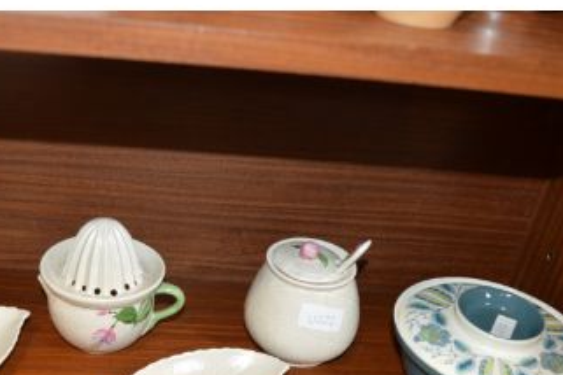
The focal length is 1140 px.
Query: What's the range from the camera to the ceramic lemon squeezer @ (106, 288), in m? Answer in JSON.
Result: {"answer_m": 1.115}
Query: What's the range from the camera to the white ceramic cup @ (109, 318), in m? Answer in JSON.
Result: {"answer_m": 1.127}
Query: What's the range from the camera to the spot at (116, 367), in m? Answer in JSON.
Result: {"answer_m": 1.168}
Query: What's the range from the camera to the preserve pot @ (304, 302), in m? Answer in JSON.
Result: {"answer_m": 1.125}
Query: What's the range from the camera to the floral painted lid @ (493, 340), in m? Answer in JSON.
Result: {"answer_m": 1.101}
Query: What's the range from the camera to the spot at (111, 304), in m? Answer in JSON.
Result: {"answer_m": 1.111}
